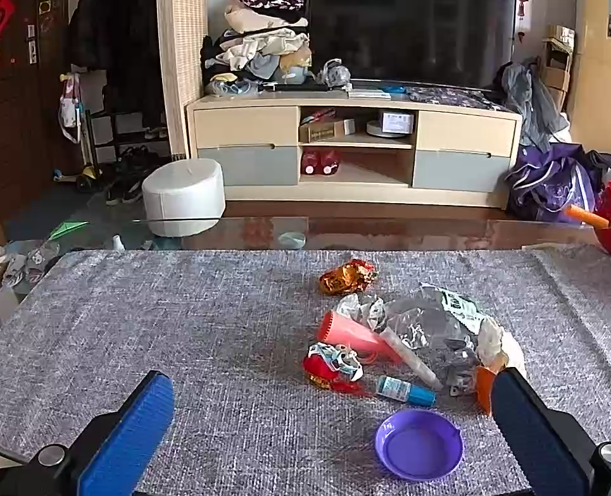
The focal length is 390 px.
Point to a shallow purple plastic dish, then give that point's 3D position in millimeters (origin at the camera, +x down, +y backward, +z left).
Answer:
[417, 445], at (174, -302, -97)

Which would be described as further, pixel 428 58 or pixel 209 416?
pixel 428 58

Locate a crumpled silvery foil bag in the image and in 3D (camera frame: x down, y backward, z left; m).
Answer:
(433, 328), at (0.078, -0.362, -0.125)

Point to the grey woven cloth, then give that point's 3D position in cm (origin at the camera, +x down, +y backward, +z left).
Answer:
(145, 324), at (9.5, -45.7, 20.3)

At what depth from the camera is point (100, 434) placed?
76 millimetres

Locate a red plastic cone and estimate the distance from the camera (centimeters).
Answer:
[351, 331], 37.3 centimeters

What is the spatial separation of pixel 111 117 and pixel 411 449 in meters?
2.209

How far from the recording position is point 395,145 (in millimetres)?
1650

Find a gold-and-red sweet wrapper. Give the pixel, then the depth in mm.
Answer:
(347, 277), 481 mm

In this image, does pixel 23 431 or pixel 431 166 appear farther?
pixel 431 166

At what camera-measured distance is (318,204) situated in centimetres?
174.5

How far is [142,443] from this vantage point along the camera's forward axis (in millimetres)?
88

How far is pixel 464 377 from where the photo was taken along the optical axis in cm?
34.3

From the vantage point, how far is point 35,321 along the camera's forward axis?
45.5 cm

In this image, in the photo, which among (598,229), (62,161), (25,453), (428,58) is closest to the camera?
(25,453)

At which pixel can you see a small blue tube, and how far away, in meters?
[404,391], 0.341 meters

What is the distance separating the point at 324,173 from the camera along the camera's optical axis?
1784 mm

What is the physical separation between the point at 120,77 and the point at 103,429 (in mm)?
2234

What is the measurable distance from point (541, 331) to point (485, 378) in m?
0.163

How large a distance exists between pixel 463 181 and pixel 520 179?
26.9cm

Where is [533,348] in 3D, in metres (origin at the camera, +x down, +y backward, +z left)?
(0.118, -0.394, -0.268)

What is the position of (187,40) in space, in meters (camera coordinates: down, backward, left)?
(-0.927, -1.518, 0.543)

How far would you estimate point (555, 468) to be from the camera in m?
0.063
